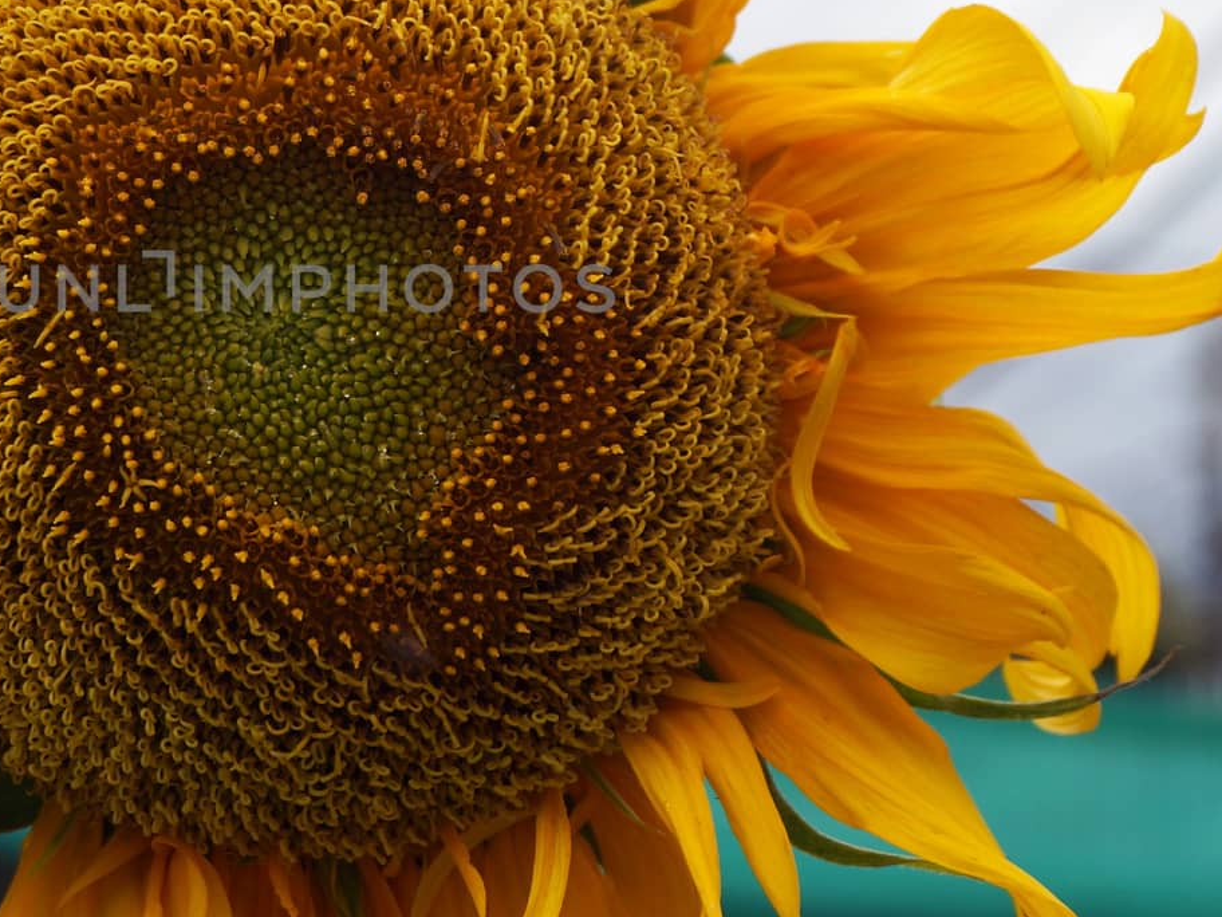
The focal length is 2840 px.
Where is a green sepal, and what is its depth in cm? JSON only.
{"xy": [956, 697], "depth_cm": 35.4}
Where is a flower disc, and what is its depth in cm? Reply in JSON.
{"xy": [286, 363], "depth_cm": 35.5}
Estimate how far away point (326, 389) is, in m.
0.353
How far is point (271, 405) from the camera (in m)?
0.353
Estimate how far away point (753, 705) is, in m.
0.370
